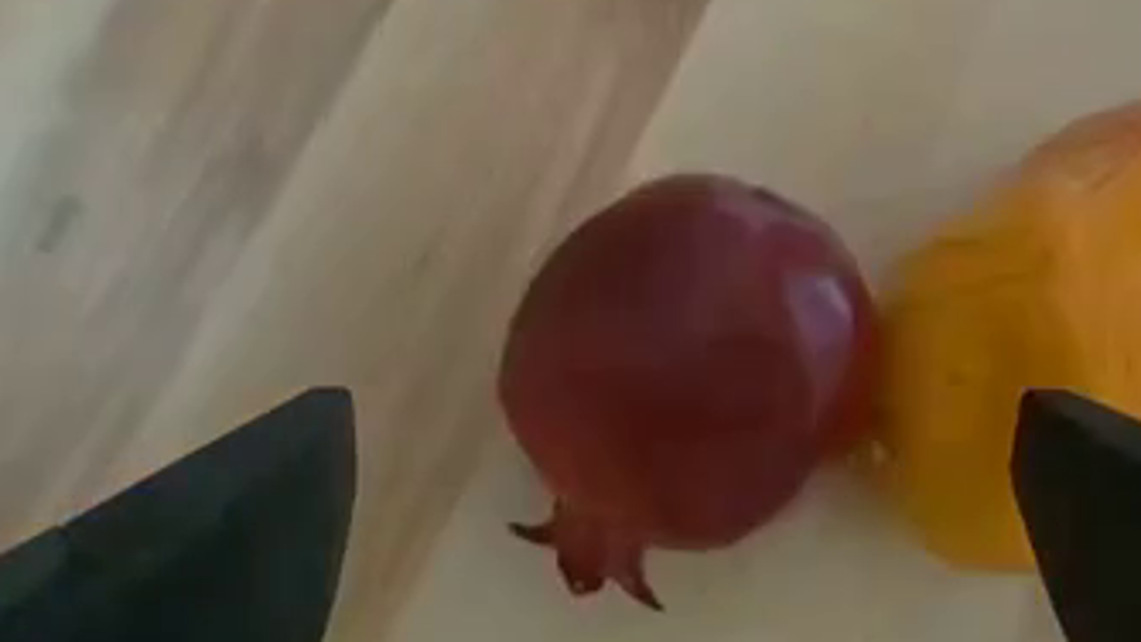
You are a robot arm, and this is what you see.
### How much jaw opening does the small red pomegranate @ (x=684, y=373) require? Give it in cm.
approximately 4.2 centimetres

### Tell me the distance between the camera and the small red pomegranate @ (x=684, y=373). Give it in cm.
approximately 12.7 centimetres

